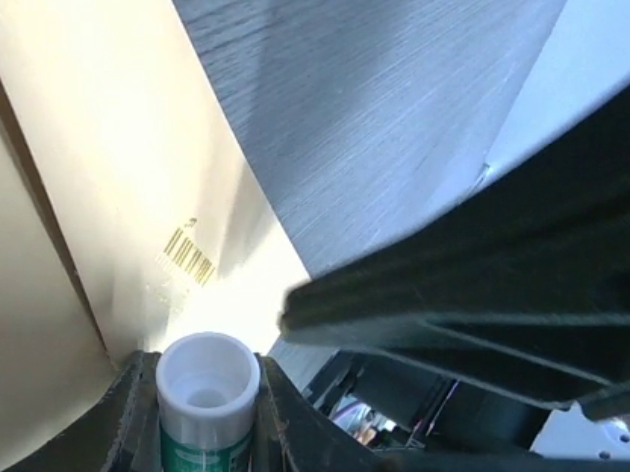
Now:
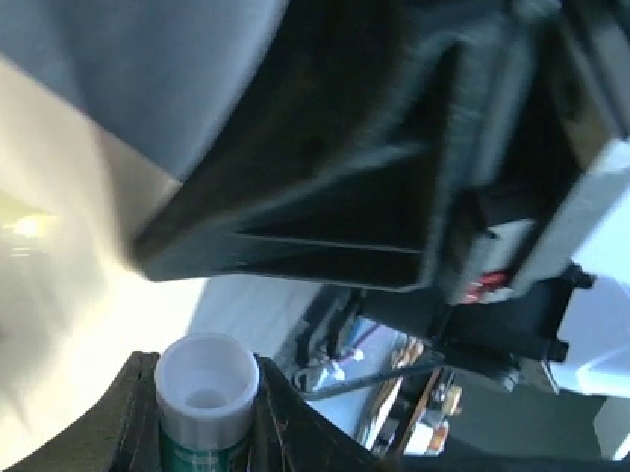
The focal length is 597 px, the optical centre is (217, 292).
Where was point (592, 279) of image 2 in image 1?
[567, 404]
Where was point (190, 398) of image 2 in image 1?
moved
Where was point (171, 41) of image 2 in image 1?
[327, 140]
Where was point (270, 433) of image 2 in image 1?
on the gripper
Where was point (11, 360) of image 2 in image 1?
hidden
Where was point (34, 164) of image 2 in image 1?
[227, 220]
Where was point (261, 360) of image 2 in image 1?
on the gripper
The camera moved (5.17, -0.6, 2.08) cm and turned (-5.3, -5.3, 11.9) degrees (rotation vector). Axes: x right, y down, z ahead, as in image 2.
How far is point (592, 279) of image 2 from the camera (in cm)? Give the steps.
Match in image 1: (567, 404)
Lens distortion: small
With the camera's turn undone = (567, 404) rotated by (5.3, 5.3, -11.9) degrees = (653, 269)
Shift in x = 653 - 592 = 61 px
Pixels from centre = 653 - 217 = 436 px
Depth = (focal length · move right - pixels from centre · move ahead) / shift = (597 · 5.17 - 436 · 2.08) / 61 = (3086.49 - 906.88) / 61 = 2179.61 / 61 = 35.7 cm
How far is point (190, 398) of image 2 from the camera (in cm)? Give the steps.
Match in image 1: it moved, so can't triangulate
Depth ≈ 11.1 cm
